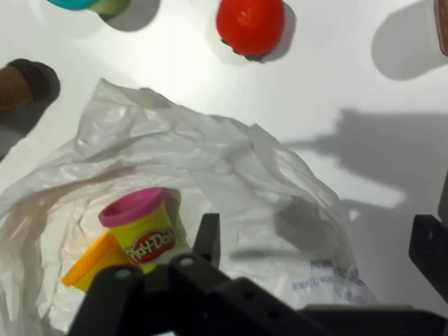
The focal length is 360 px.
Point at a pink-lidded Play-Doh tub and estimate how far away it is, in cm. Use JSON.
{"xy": [134, 218], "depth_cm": 25.4}
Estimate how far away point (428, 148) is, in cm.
27.5
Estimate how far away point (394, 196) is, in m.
0.286
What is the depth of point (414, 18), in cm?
25.4
